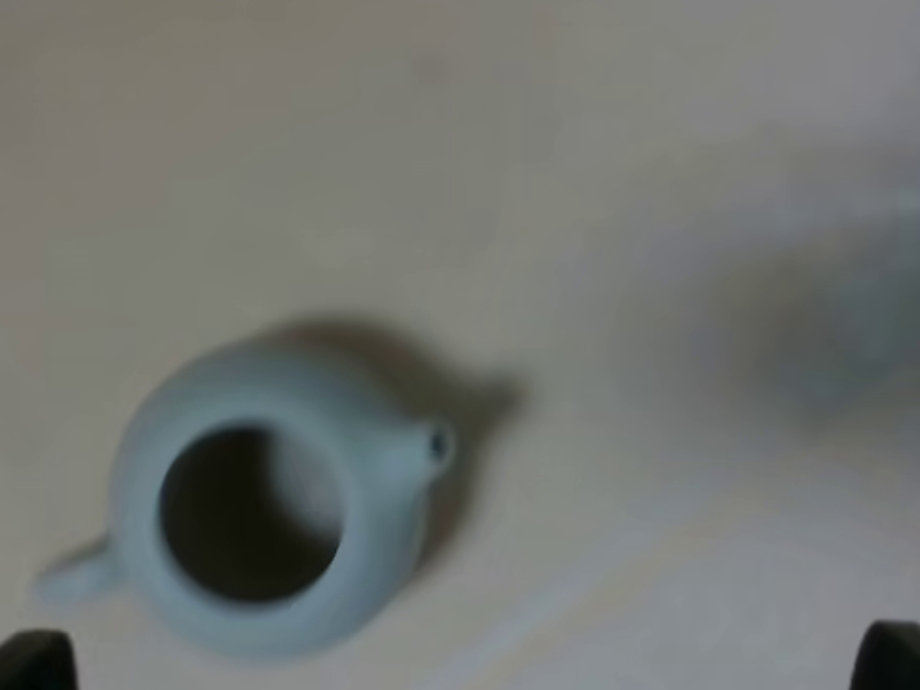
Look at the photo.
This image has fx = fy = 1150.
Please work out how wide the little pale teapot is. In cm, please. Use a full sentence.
In reality, the little pale teapot is 8.5cm wide.
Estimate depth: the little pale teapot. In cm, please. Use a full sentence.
The little pale teapot has a depth from the camera of 34.5cm.
